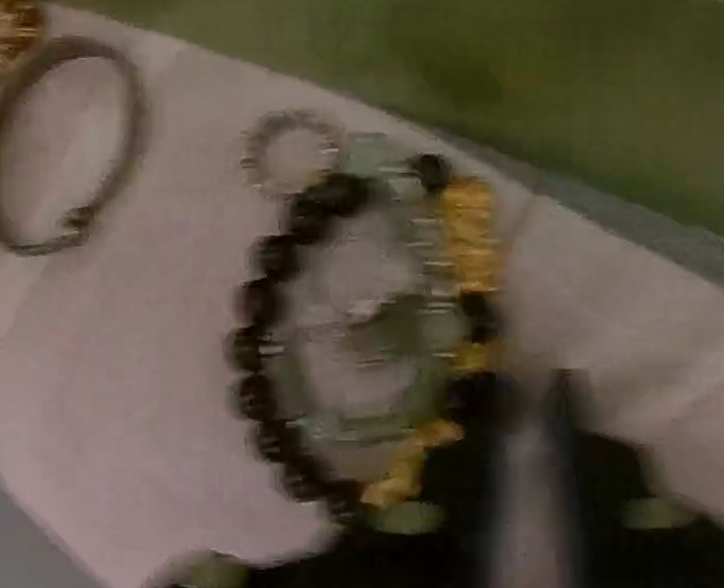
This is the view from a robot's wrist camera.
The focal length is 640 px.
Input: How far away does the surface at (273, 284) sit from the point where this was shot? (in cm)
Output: Approximately 13.9 cm.
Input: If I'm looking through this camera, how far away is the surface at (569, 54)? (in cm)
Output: Approximately 8.6 cm.
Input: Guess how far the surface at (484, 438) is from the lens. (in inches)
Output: Approximately 4.2 in.
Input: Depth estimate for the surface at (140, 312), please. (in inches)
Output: Approximately 5.8 in.
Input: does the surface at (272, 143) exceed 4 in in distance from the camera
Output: Yes.
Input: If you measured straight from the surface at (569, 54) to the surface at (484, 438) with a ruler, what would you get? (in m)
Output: Approximately 0.064 m.
